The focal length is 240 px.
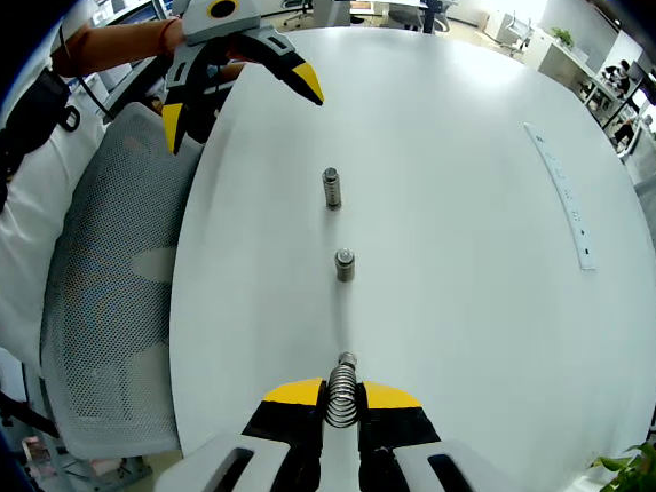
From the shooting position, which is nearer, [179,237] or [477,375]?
[477,375]

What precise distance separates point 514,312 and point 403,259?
14.8 centimetres

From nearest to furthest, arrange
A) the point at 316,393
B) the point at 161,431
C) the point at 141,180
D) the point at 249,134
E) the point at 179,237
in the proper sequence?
the point at 316,393 → the point at 161,431 → the point at 141,180 → the point at 179,237 → the point at 249,134

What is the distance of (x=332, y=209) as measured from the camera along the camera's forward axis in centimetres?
26.2

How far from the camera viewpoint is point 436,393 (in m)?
0.19

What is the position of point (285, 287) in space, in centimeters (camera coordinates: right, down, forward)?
(-4.2, 4.1, 23.6)

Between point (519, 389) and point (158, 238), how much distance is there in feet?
1.58

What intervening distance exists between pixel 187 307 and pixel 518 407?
400 millimetres

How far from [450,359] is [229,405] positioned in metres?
0.23

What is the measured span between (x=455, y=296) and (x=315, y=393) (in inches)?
7.49

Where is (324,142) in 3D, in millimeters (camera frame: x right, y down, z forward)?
(-5, -137, 300)

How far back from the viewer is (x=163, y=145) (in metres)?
0.27

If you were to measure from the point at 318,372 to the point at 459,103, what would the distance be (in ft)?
1.50

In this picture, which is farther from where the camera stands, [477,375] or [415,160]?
[415,160]

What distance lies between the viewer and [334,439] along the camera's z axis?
0.18 m

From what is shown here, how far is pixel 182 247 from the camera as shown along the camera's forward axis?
0.26m

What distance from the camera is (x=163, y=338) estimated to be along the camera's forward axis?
0.24 m

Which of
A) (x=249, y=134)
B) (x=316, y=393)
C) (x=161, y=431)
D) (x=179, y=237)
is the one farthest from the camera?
(x=249, y=134)

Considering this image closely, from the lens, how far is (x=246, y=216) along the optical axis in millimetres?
269

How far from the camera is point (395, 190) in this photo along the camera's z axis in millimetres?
266

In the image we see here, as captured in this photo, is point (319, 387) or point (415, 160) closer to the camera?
point (319, 387)

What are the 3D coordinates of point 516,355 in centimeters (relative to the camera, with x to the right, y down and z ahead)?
(21.0, 11.6, 18.8)

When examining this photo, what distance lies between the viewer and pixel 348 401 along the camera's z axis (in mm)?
89
